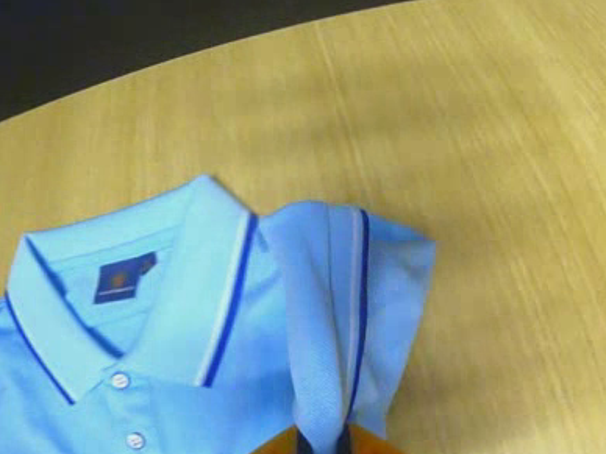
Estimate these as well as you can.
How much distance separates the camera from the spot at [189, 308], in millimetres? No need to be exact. 250 mm
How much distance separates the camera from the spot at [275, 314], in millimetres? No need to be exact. 238 mm
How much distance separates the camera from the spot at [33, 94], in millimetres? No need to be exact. 357 mm
